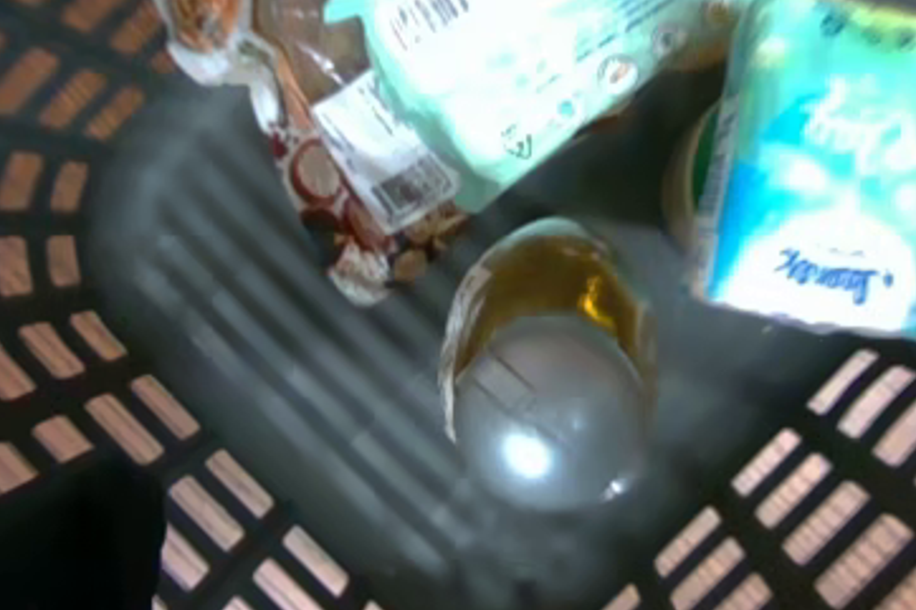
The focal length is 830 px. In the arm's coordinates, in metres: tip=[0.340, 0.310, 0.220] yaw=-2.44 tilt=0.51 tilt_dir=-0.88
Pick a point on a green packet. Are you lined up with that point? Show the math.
Green packet: at (527, 13)
Going straight down, the gripper lands at: (530, 437)
Gap right in the picture ≈ -0.003 m
Gap up in the picture ≈ 0.098 m
Picture right, in the arm's axes = (cos(yaw), sin(yaw)) = (cos(-2.44), sin(-2.44)) = (-0.764, -0.645)
Picture up, in the arm's axes = (-sin(yaw), cos(yaw)) = (0.645, -0.764)
Move = gap right · picture right + gap up · picture up = -0.003 · (-0.764, -0.645) + 0.098 · (0.645, -0.764) = (0.066, -0.073) m
Goal = tip + move = (0.340, 0.310) + (0.066, -0.073) = (0.406, 0.237) m
Length of the move = √(0.066² + (-0.073)²) = 0.098 m
Lined up (within 0.02 m)? 0.098 ≥ 0.02, so no
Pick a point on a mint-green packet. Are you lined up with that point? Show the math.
Mint-green packet: at (843, 120)
Going straight down, the gripper lands at: (530, 437)
Gap right in the picture ≈ 0.069 m
Gap up in the picture ≈ 0.058 m
Picture right, in the arm's axes = (cos(yaw), sin(yaw)) = (cos(-2.44), sin(-2.44)) = (-0.764, -0.645)
Picture up, in the arm's axes = (-sin(yaw), cos(yaw)) = (0.645, -0.764)
Move = gap right · picture right + gap up · picture up = 0.069 · (-0.764, -0.645) + 0.058 · (0.645, -0.764) = (-0.015, -0.089) m
Goal = tip + move = (0.340, 0.310) + (-0.015, -0.089) = (0.325, 0.221) m
Length of the move = √((-0.015)² + (-0.089)²) = 0.090 m
Lined up (within 0.02 m)? 0.090 ≥ 0.02, so no
